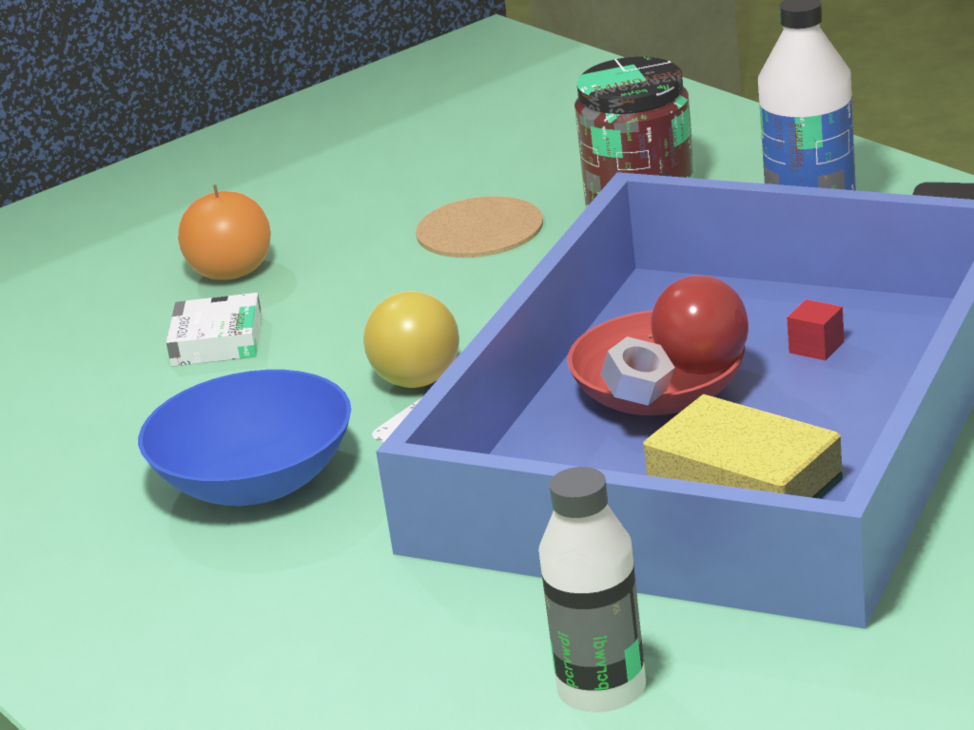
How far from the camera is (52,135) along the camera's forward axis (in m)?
1.954

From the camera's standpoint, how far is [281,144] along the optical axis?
199.3cm

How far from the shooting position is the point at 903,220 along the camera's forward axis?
1585 mm

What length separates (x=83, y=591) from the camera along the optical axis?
141.0 centimetres

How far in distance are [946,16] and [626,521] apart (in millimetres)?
2748

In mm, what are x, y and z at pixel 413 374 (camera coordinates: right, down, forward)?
(-50, 6, 1553)

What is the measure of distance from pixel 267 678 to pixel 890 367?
0.487 meters

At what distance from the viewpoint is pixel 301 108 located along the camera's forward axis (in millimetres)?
2060

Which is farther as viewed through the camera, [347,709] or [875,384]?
[875,384]

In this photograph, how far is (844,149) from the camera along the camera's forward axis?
166.6 centimetres

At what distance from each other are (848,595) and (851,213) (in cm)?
40.4

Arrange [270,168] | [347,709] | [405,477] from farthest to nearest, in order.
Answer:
[270,168] > [405,477] > [347,709]

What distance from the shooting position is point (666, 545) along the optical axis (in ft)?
4.302

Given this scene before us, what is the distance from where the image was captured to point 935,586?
4.296 feet

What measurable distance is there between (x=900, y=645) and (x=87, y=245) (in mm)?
851

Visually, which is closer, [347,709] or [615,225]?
[347,709]

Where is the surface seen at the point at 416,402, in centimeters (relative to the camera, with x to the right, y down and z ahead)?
(-4.9, 2.6, 156.6)
